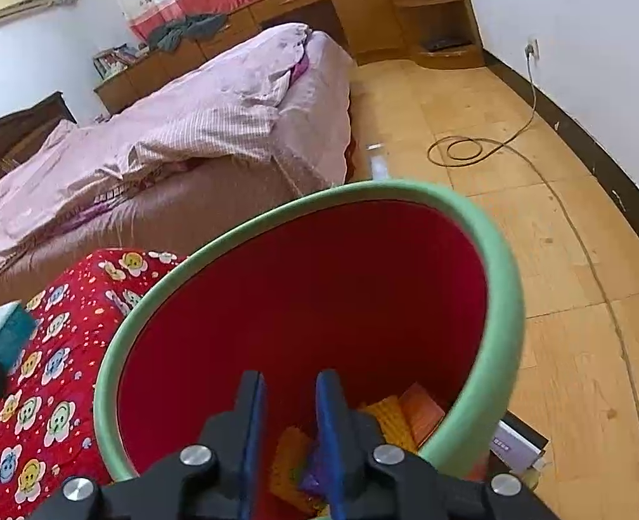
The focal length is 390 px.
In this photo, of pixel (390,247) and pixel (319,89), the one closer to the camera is pixel (390,247).
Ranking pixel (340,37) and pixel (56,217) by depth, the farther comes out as pixel (340,37).
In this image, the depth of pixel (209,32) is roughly 266.6 cm.
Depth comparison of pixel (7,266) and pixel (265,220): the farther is pixel (7,266).
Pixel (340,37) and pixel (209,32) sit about 104.2 cm from each other.
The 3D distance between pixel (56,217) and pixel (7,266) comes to 37.6 cm.
